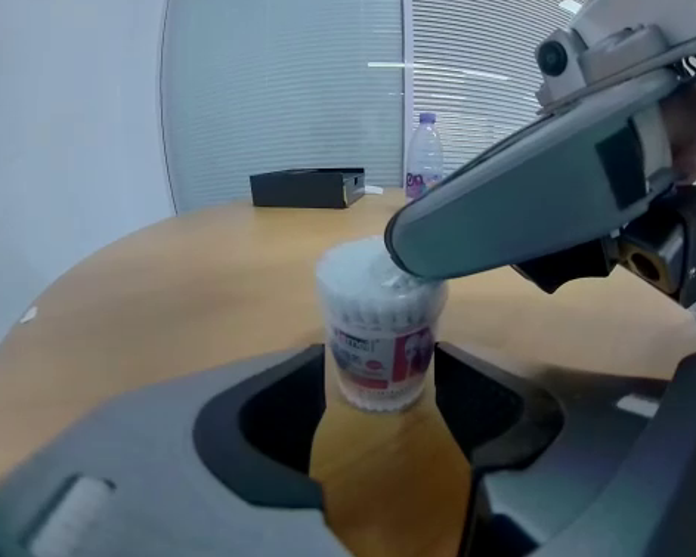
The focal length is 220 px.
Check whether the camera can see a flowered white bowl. No
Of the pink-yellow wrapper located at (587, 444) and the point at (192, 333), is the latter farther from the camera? I'd need a view that shows the pink-yellow wrapper, and this one doesn't.
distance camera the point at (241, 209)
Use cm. 55.4 cm
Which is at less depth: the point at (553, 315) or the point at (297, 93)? The point at (553, 315)
